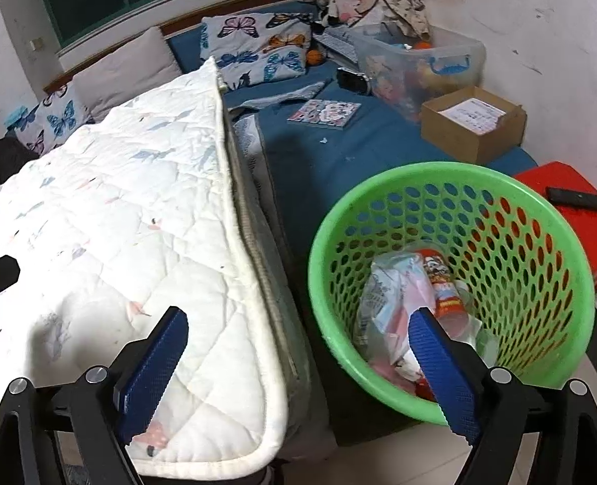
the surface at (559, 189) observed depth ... 0.445 m
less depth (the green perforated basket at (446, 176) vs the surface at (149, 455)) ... the surface at (149, 455)
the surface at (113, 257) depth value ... 0.269 m
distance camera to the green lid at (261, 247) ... no green lid in this image
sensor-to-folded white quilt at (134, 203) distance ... 0.321 m
